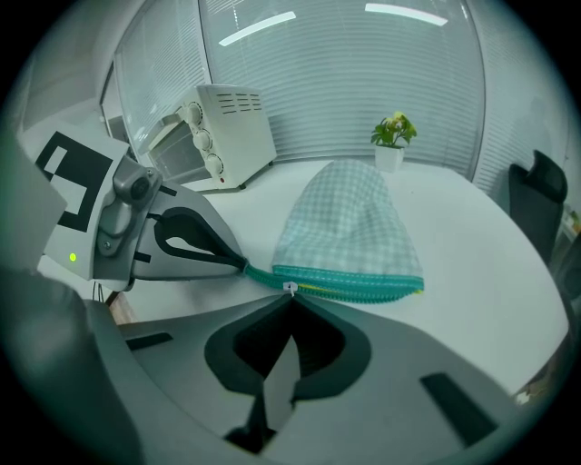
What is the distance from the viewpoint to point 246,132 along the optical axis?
315 mm

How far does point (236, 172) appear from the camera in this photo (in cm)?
32.0

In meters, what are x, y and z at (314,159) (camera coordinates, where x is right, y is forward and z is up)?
(0.085, 0.487, 0.272)

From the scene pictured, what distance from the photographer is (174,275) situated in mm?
90

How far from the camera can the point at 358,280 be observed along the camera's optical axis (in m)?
0.098

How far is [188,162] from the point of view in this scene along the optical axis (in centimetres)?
30.7

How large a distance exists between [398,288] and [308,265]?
0.076 meters

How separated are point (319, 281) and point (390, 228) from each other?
0.326 ft

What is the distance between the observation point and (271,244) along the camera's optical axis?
6.90 inches

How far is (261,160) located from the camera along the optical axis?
40.8 centimetres

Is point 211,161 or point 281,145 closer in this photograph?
point 211,161

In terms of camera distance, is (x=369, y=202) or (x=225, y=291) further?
(x=369, y=202)

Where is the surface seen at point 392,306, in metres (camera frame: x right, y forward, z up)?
(0.082, 0.089, -0.062)

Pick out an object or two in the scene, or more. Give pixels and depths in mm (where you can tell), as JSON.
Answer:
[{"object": "white toaster oven", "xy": [223, 126], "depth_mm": 246}, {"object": "pale green checked pouch", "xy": [349, 223], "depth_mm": 157}, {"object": "white table", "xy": [490, 237]}, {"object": "small potted plant", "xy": [392, 136], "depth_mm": 266}]

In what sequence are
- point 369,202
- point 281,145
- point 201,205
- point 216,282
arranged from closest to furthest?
point 201,205, point 216,282, point 369,202, point 281,145

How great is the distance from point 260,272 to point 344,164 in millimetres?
175

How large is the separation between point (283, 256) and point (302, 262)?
0.90 inches

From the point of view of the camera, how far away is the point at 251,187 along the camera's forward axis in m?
0.361
